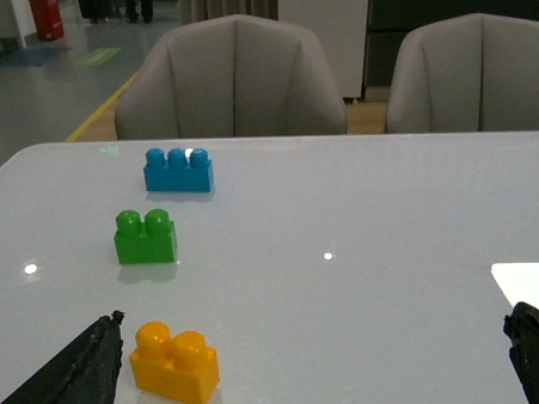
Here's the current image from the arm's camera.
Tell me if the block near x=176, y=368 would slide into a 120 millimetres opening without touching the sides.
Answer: yes
